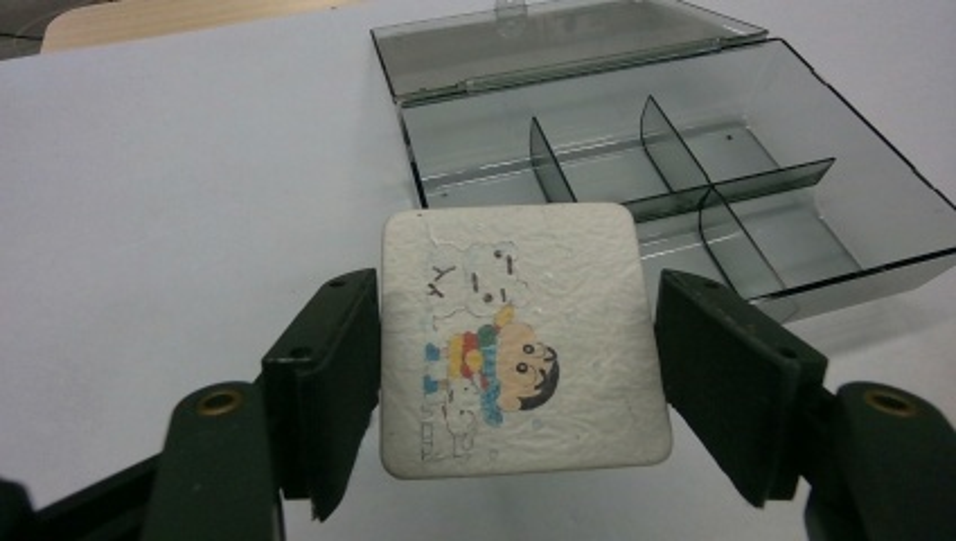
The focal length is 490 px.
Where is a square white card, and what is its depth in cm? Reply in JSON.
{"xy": [521, 391], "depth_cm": 8.6}
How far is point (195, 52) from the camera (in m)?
0.294
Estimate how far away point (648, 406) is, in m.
0.086
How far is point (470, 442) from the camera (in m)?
0.083
